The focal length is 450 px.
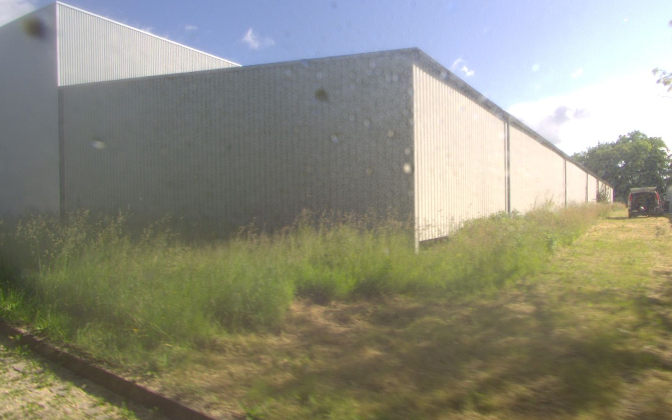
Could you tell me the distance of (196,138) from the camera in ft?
42.8

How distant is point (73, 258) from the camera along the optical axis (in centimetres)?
661

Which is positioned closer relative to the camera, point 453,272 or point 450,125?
point 453,272

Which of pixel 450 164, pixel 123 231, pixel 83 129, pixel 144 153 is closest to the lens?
pixel 123 231

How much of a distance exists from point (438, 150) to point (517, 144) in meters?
8.14

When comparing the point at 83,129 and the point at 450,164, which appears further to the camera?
the point at 83,129

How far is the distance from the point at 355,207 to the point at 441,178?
7.14ft

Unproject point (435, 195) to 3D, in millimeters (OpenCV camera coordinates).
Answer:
(2294, -324, 10069)

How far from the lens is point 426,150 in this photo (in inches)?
377

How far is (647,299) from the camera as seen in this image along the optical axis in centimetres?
560

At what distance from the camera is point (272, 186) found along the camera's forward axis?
11.4 m

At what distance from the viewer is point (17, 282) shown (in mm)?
7596

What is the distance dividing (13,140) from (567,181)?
131 ft

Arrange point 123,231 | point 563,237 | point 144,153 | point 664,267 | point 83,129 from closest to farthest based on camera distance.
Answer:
1. point 123,231
2. point 664,267
3. point 563,237
4. point 144,153
5. point 83,129

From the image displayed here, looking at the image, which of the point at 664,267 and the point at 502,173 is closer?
the point at 664,267

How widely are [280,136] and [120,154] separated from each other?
22.8 feet

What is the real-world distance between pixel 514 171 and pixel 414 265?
36.2 ft

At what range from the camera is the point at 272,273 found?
577cm

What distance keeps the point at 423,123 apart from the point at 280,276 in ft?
17.4

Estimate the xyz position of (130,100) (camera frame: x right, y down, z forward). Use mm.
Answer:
(-6539, -3387, 14879)

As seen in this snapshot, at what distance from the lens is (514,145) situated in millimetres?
16406

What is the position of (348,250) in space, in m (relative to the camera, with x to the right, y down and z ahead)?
(0.22, 0.63, 7.22)

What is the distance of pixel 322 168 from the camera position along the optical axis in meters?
10.5
